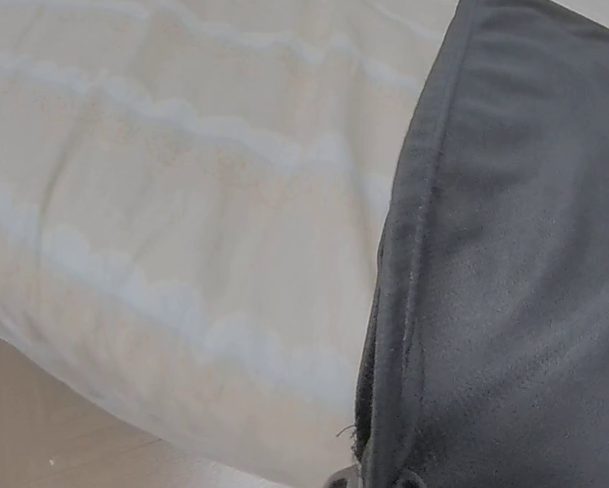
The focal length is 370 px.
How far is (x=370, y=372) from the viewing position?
10.9 centimetres

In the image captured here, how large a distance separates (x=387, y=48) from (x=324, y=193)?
4.61 inches

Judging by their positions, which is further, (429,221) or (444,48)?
(444,48)

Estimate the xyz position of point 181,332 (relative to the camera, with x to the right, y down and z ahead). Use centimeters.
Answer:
(-4.2, 2.9, 12.3)

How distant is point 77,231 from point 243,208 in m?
0.067

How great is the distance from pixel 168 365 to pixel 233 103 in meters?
0.119

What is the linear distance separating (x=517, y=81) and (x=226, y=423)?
22.9cm

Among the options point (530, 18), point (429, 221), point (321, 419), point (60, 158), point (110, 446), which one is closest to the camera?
point (321, 419)

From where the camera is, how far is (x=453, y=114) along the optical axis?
0.537 ft

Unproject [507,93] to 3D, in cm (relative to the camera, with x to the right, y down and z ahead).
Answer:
(10.8, -8.6, 17.8)

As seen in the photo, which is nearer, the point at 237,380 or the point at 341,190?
the point at 237,380

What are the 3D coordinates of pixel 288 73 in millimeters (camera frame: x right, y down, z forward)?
(-10, -88, 186)

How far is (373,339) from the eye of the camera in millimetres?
113

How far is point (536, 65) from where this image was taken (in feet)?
0.646

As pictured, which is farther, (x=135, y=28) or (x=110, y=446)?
(x=110, y=446)

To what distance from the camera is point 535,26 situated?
225 millimetres

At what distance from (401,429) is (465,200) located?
0.308 ft

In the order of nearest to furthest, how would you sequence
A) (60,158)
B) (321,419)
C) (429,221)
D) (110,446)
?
(321,419), (429,221), (60,158), (110,446)

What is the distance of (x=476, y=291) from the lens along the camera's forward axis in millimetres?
124

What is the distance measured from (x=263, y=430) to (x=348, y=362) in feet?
0.136

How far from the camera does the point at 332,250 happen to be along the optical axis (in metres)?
0.132

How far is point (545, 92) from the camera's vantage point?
183 millimetres

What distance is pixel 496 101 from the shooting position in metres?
0.174
